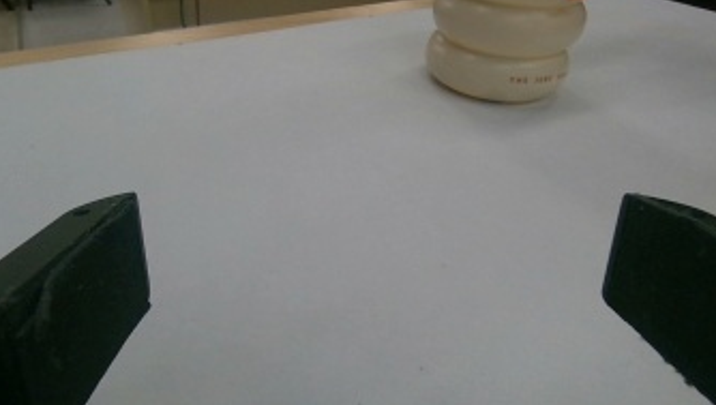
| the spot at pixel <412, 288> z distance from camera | 8 in |
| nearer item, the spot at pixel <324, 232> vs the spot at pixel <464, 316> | the spot at pixel <464, 316> |
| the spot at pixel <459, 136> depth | 12 in |
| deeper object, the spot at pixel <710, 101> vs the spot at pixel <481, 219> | the spot at pixel <710, 101> |
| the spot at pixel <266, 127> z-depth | 11 in |
